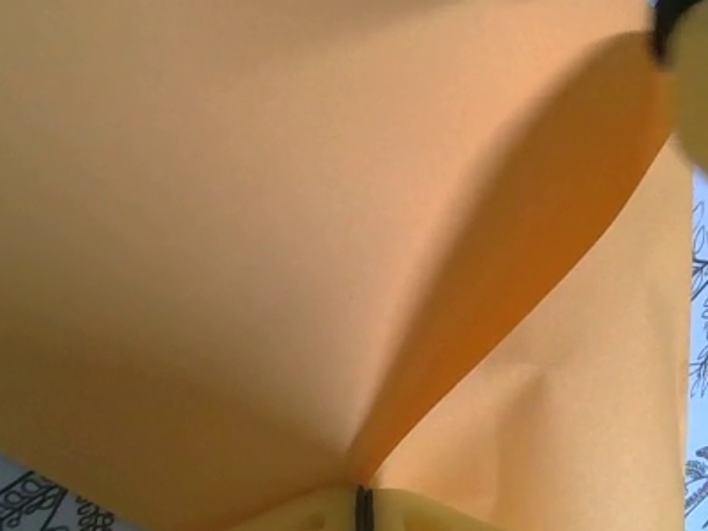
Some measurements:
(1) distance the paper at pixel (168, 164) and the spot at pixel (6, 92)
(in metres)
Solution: 0.016
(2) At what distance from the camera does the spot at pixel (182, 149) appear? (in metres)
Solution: 0.071
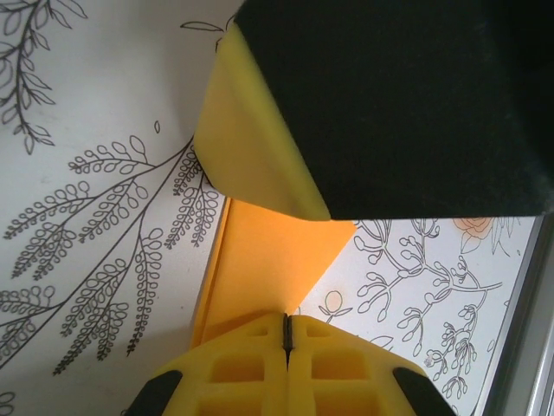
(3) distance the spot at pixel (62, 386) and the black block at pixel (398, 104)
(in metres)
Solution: 0.085
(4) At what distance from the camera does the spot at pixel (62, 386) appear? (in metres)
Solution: 0.070
